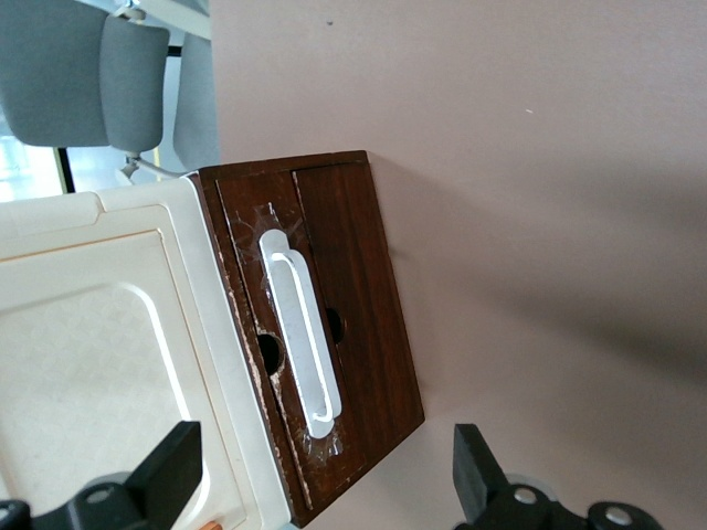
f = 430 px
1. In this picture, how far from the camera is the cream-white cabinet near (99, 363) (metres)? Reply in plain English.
The camera sees the cream-white cabinet near (99, 363) at a depth of 0.31 m.
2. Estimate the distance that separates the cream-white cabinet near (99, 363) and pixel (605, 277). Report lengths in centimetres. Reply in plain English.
Taking depth into account, the cream-white cabinet near (99, 363) and pixel (605, 277) are 41 cm apart.
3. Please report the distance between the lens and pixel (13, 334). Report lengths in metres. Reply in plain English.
In this image, the depth of pixel (13, 334) is roughly 0.28 m.
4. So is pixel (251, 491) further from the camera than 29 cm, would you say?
yes
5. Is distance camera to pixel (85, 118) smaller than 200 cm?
yes
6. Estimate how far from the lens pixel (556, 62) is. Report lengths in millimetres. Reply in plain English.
Measured from the camera, pixel (556, 62) is 337 mm away.
